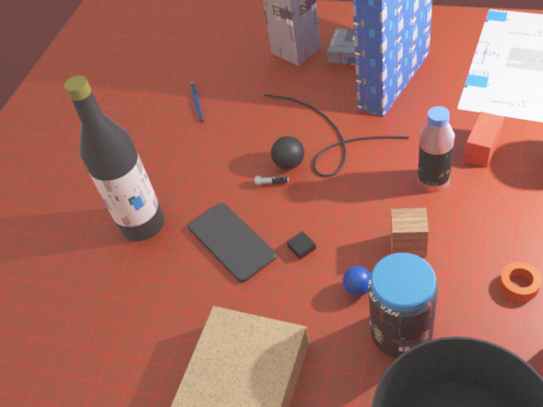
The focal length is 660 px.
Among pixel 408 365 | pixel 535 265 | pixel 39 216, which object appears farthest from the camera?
pixel 39 216

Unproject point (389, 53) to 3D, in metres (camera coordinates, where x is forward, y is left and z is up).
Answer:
(1.084, -0.195, 0.247)

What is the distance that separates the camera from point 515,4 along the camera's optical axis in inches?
104.37

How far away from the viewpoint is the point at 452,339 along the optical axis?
761mm

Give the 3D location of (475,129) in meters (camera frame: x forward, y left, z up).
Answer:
(1.053, -0.326, 0.118)

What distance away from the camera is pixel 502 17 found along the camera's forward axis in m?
1.295

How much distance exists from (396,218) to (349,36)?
48.1cm

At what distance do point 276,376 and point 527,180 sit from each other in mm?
511

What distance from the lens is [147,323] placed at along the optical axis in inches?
37.97

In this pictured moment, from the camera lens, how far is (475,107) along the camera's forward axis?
114.9 cm

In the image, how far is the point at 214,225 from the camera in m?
1.053

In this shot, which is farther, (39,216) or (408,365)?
(39,216)

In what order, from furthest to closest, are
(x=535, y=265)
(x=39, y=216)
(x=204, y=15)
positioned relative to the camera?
(x=204, y=15), (x=39, y=216), (x=535, y=265)

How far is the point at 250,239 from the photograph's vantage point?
102.5 centimetres

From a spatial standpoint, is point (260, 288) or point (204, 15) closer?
point (260, 288)

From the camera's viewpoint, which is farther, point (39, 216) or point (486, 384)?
point (39, 216)

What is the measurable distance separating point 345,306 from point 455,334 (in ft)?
0.508

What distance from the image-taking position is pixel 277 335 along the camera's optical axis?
2.858 feet

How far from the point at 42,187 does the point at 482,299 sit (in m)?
0.765

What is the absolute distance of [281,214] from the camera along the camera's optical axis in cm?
105.9

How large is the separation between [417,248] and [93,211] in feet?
1.780

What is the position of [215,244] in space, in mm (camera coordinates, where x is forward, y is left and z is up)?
(1028, 87, -64)

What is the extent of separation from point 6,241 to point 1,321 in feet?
0.512
